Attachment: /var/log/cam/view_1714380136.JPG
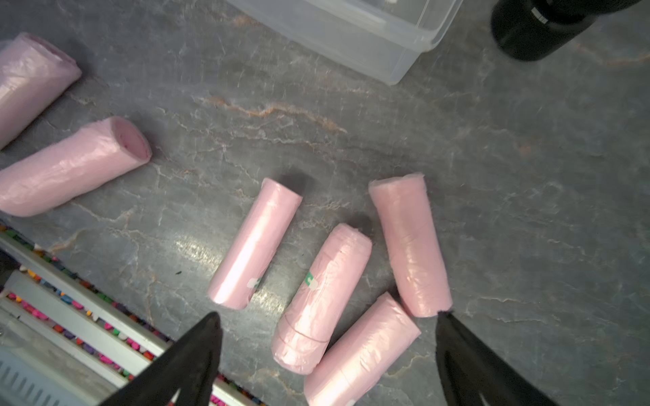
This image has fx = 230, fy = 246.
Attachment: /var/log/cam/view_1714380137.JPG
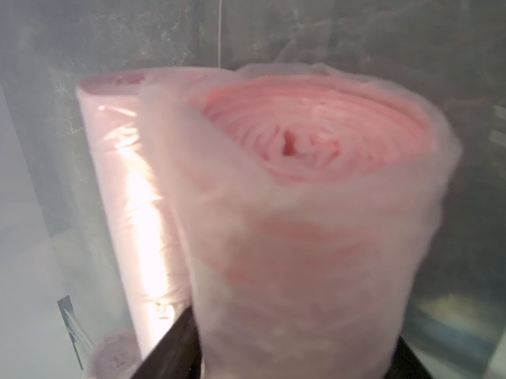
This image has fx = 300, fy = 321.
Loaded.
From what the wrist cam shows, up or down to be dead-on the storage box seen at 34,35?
Should be up.
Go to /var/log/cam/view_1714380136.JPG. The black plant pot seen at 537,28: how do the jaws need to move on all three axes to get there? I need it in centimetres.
The fingertips need to go 22.3 centimetres right, 13.1 centimetres up and 23.0 centimetres forward.
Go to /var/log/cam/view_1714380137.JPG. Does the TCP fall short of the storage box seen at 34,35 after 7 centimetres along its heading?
Yes.
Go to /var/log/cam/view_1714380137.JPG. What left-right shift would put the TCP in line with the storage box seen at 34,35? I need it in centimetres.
About 17.7 centimetres left, I think.
